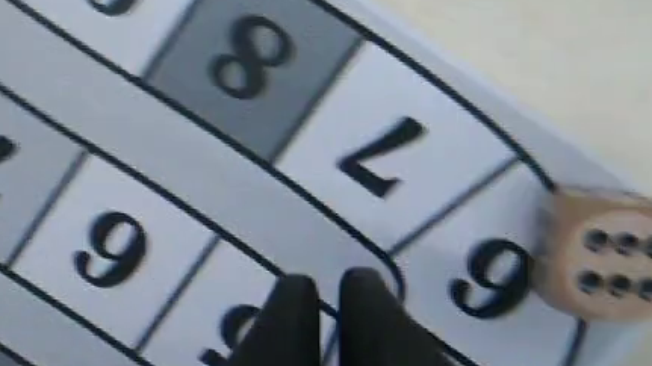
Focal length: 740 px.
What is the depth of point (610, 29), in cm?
19.6
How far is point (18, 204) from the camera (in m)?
0.221
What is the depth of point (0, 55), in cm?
21.8
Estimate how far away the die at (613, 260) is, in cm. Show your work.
Physical span ≈ 2.9 cm
Edges: (601, 319), (627, 196)
Span in the image = √((627 - 601)² + (319 - 196)²) = 126 px
Depth = focal length × physical span / span in the image = 740 × 2.9 / 126 = 17.0 cm
